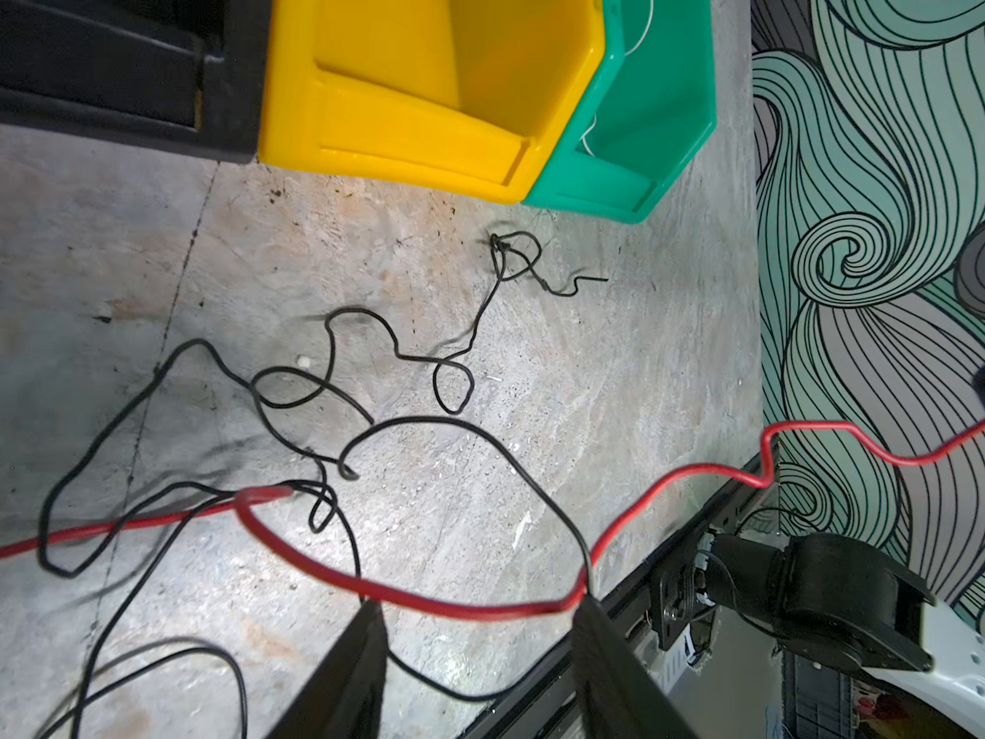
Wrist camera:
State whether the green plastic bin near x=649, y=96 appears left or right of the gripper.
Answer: Right.
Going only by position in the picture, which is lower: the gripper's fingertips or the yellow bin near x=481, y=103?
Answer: The gripper's fingertips.
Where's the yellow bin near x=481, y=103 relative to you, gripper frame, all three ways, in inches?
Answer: 0.2 in right / 4.3 in up / 6.9 in forward.
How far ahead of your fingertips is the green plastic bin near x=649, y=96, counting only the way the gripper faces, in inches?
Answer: 9.6 in.
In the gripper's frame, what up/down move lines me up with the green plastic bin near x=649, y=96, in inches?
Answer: 4.7 in up.
